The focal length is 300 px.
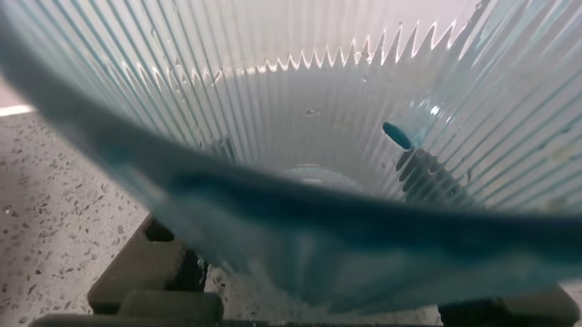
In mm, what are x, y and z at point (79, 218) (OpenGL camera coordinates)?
(-104, -26, -146)

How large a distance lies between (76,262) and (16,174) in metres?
0.07

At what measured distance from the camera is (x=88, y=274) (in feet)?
0.43

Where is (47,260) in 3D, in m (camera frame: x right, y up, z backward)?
(-0.110, -0.043, -0.134)

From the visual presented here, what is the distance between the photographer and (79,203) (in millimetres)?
150

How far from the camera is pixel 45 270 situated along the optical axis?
131 mm

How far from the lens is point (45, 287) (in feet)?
0.42

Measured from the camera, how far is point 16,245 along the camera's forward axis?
13.7 centimetres

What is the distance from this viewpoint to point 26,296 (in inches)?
4.91

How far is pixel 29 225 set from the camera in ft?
0.47

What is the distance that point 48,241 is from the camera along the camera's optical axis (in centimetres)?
13.9

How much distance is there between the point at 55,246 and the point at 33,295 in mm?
21

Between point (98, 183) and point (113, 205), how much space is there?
0.72 inches

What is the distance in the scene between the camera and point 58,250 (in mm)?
136

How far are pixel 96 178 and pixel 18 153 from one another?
53mm

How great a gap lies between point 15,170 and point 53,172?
21 millimetres

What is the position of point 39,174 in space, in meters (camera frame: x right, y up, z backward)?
(-0.136, -0.004, -0.160)
